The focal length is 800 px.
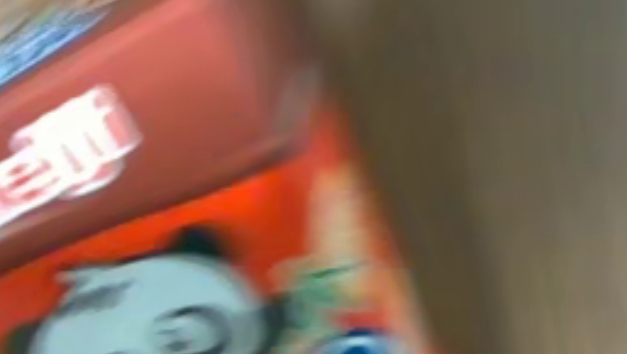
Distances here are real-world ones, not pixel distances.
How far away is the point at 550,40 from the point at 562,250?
5.1 centimetres

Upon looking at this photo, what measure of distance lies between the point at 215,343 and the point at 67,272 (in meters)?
0.023

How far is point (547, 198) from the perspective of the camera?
0.180m

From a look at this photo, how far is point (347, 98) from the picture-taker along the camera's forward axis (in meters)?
0.151

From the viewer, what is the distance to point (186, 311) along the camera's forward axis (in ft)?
0.343

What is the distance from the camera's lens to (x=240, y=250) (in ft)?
0.347

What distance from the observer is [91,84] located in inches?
3.65

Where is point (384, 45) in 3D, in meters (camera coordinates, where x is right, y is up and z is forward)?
(0.013, 0.024, 0.151)

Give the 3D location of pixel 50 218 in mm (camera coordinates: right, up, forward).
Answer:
(-31, -5, 94)

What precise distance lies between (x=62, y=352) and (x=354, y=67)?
7.7 centimetres

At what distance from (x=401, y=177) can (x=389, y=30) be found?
3.0 centimetres

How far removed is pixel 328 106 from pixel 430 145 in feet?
0.083

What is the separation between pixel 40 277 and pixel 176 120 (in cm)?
2.5

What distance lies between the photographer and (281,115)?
0.103 metres

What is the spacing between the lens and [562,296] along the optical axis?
0.631 ft

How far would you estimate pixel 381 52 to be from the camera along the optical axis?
151 millimetres

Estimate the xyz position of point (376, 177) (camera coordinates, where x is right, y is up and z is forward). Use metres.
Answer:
(0.013, 0.000, 0.159)

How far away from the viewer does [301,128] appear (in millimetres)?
106
